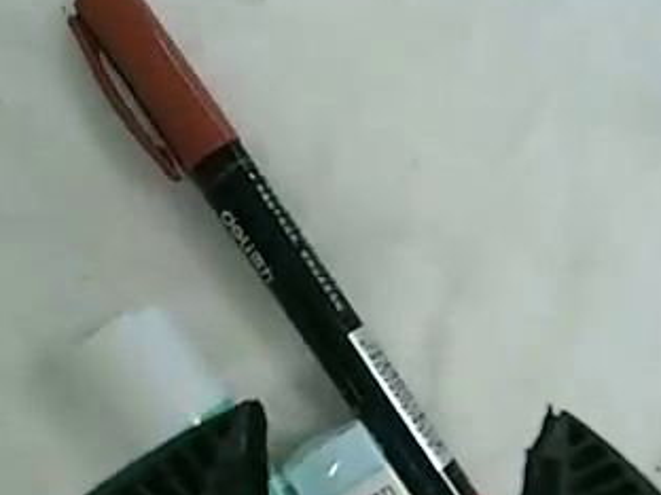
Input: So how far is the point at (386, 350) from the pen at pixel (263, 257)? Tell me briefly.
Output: 0.030 m or so.
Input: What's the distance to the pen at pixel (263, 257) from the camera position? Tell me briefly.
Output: Looks like 0.175 m.
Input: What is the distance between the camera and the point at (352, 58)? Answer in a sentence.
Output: The depth is 0.191 m.
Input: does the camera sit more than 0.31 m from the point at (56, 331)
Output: Nope.
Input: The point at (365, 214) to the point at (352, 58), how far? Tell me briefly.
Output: About 0.032 m apart.
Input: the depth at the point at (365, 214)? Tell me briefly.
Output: Roughly 0.185 m from the viewpoint.
